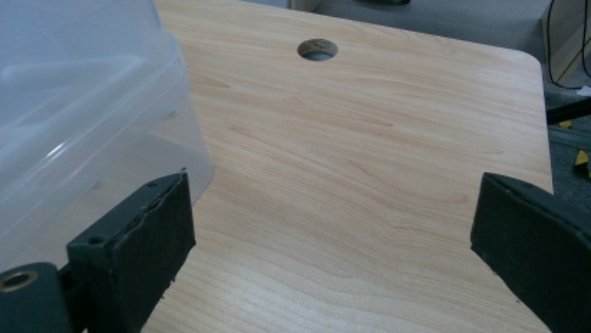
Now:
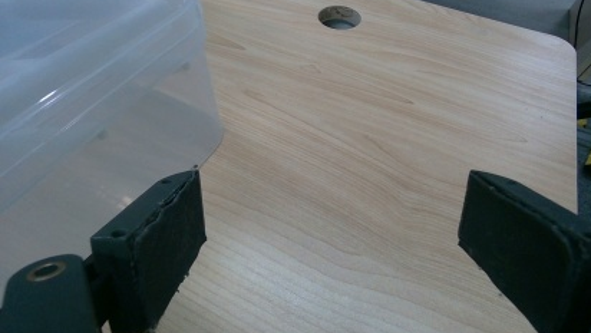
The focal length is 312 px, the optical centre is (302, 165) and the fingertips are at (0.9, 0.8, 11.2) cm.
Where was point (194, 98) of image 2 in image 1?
[183, 140]
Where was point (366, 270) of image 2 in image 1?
[358, 292]
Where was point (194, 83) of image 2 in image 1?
[182, 126]
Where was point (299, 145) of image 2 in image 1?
[286, 175]
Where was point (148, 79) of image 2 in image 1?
[141, 127]
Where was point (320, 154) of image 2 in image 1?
[307, 182]
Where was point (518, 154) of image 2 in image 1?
[495, 165]
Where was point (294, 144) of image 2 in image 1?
[282, 174]
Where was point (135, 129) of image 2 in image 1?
[129, 176]
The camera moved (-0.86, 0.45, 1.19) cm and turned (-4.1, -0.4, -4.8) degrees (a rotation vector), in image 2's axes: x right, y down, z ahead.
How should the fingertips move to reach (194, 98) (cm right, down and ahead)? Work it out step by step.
In image 1: (183, 140)
Lens distortion: small
Without the rotation = (183, 140) rotated by (4.1, 0.4, 4.8) degrees = (188, 108)
Shift in y = 108 - 98 = 10 px
Pixels from centre = 108 - 165 = -57 px
Depth = (focal length * move down - pixels from centre * move ahead) / shift = (312 * 0.45 - (-57) * 1.19) / 10 = (140.4 - (-67.83)) / 10 = 208.23 / 10 = 20.8 cm
Right of the camera = (x - centre x) * depth / focal length = (194 - 302) * 20.8 / 312 = -7.2 cm
Down from the camera = (y - centre y) * depth / focal length = (98 - 165) * 20.8 / 312 = -4.5 cm
Offset = (right, down, depth) - fingertips = (-7.2, -4.5, 20.8) - (0.9, 0.8, 11.2) = (-8.1, -5.3, 9.6) cm
Between the fingers? no
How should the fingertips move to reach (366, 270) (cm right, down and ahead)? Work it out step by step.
In image 1: (358, 292)
Lens distortion: small
Without the rotation = (358, 292) rotated by (4.1, 0.4, 4.8) degrees = (349, 271)
Shift in x = 349 - 366 = -17 px
Pixels from centre = 349 - 302 = 47 px
Depth = (focal length * move right - pixels from centre * move ahead) / shift = (312 * (-0.86) - 47 * 1.19) / (-17) = (-268.32 - 55.93) / (-17) = -324.25 / (-17) = 19.1 cm
Right of the camera = (x - centre x) * depth / focal length = (366 - 302) * 19.1 / 312 = 3.9 cm
Down from the camera = (y - centre y) * depth / focal length = (270 - 165) * 19.1 / 312 = 6.4 cm
Offset = (right, down, depth) - fingertips = (3.9, 6.4, 19.1) - (0.9, 0.8, 11.2) = (3.0, 5.6, 7.9) cm
Between the fingers? no
